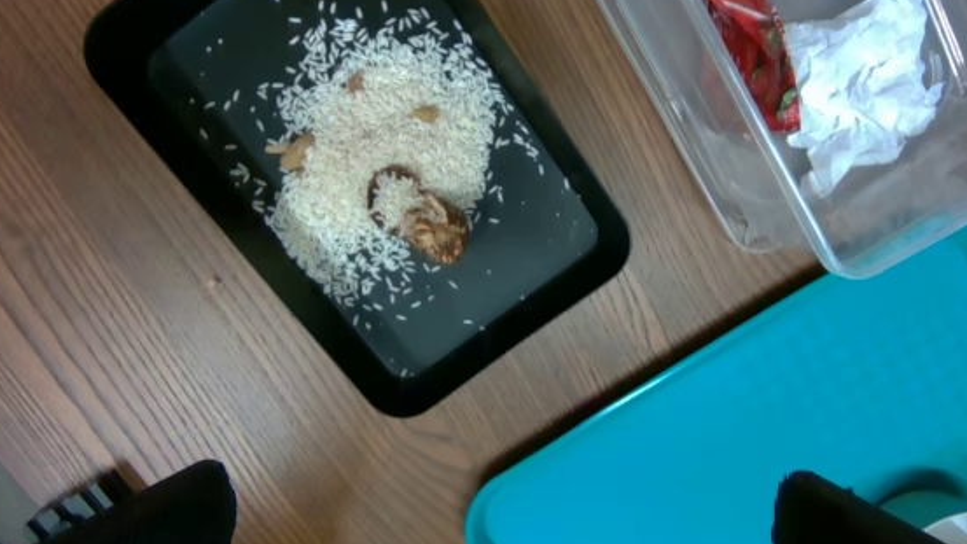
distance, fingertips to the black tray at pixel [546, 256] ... 278 millimetres
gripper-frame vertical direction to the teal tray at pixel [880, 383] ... down
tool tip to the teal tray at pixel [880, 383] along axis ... 265 millimetres
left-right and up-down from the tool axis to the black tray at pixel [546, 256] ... right: 24 millimetres / down: 68 millimetres
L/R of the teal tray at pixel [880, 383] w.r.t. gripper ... right
